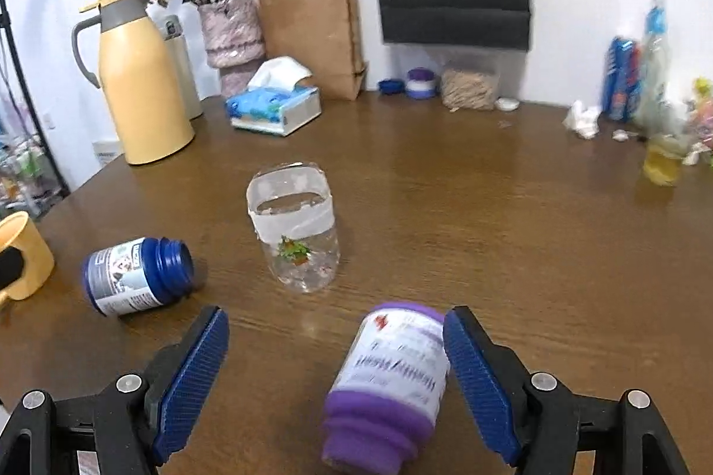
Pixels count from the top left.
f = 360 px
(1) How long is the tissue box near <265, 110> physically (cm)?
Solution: 16.7 cm
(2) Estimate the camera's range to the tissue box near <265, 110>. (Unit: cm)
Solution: 56.7 cm
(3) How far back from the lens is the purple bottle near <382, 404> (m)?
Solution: 0.158 m
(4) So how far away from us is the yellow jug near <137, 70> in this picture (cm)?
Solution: 48.9 cm
